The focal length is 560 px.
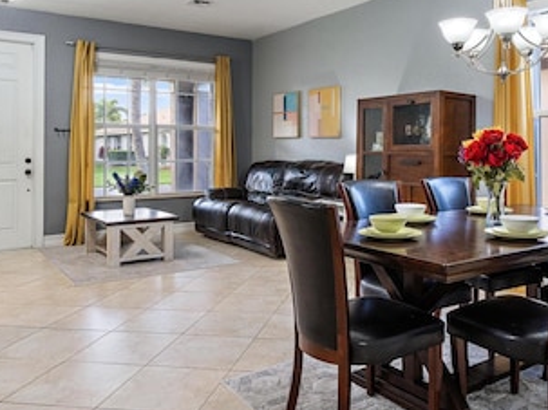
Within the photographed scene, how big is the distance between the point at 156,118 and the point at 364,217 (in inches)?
187

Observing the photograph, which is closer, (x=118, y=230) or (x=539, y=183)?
(x=539, y=183)

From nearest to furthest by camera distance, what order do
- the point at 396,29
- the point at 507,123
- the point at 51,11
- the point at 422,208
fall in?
the point at 422,208 < the point at 507,123 < the point at 396,29 < the point at 51,11

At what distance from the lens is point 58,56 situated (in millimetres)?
6378

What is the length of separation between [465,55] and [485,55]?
18cm

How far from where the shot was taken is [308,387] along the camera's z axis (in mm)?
2598

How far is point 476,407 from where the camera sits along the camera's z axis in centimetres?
231

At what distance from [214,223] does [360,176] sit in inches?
76.4

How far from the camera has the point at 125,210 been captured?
546 centimetres

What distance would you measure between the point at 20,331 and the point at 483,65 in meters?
3.68

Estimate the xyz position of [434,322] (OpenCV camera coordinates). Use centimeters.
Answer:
(59, 43, 202)

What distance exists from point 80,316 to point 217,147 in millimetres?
3933

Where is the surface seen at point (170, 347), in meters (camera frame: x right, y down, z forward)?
(-0.54, 0.76, 3.15)

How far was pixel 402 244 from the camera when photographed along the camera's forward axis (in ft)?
6.61

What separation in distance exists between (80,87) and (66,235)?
1654 mm

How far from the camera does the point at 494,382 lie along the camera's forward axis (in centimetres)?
245

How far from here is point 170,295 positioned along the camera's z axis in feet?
13.8

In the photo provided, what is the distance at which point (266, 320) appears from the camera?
3.58 m

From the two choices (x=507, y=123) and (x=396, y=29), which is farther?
(x=396, y=29)

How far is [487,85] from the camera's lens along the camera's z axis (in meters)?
4.19

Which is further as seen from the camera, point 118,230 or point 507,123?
point 118,230

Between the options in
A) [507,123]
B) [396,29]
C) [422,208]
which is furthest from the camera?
[396,29]

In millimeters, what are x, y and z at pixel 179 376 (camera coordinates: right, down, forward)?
(-428, 798, 2763)
